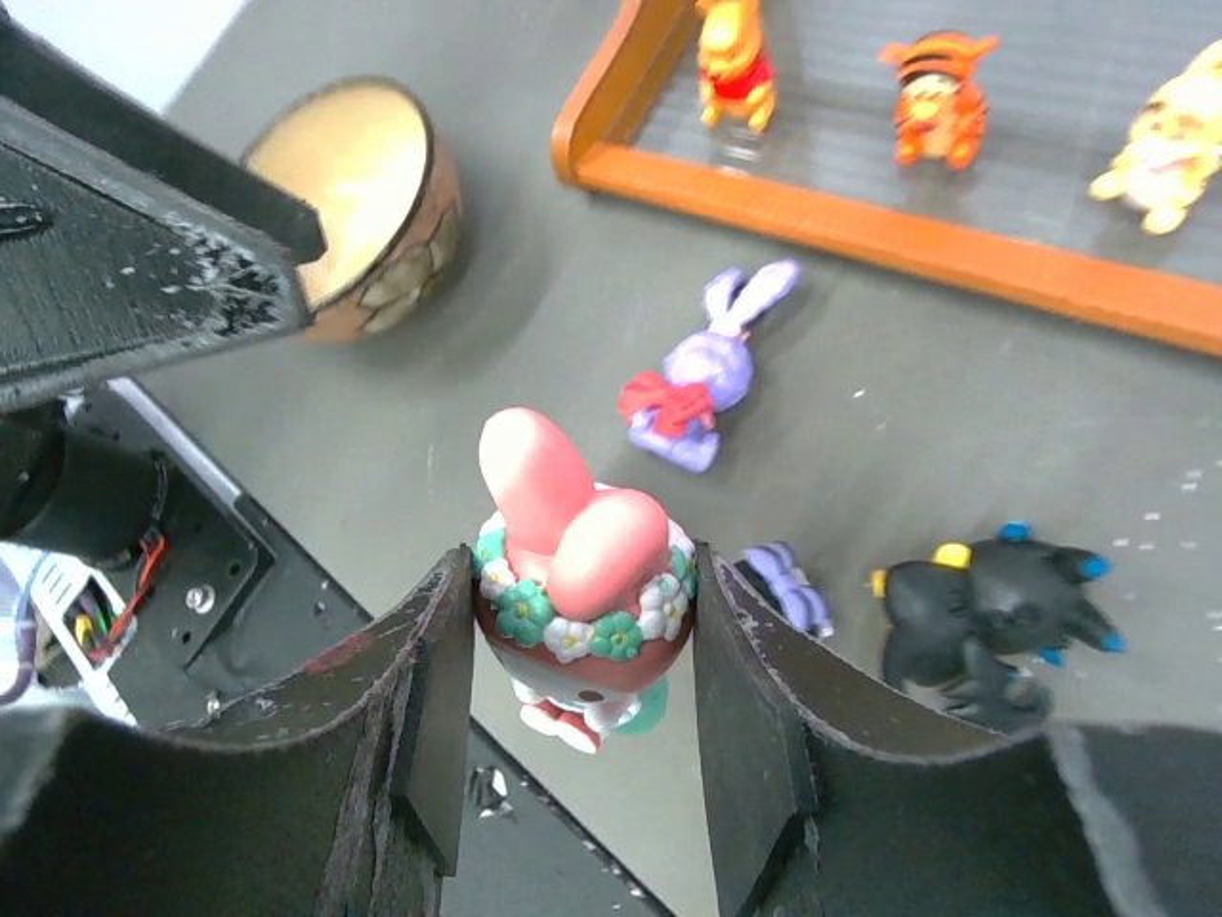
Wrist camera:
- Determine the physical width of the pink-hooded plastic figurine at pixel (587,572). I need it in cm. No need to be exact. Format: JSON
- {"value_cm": 4}
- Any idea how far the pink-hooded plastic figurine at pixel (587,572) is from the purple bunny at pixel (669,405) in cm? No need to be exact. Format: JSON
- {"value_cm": 16}
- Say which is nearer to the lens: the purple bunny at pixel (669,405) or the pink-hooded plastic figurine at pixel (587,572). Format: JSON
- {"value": "pink-hooded plastic figurine"}
